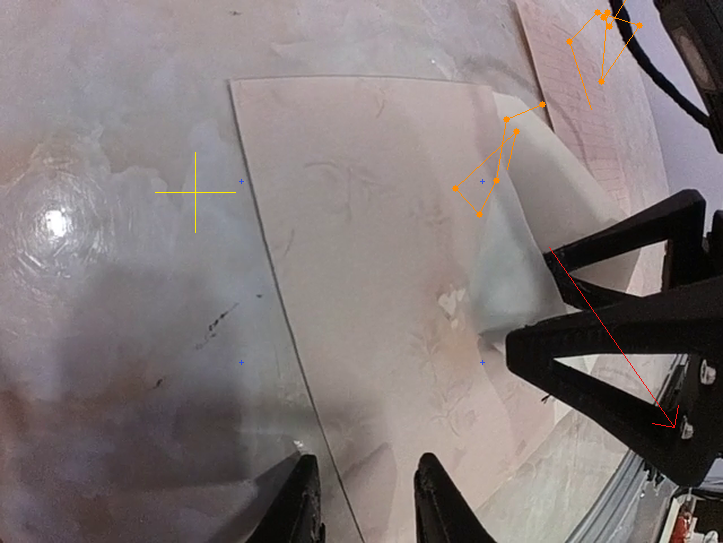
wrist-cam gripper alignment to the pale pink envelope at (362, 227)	left 1mm; up 49mm
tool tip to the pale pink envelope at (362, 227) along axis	43mm
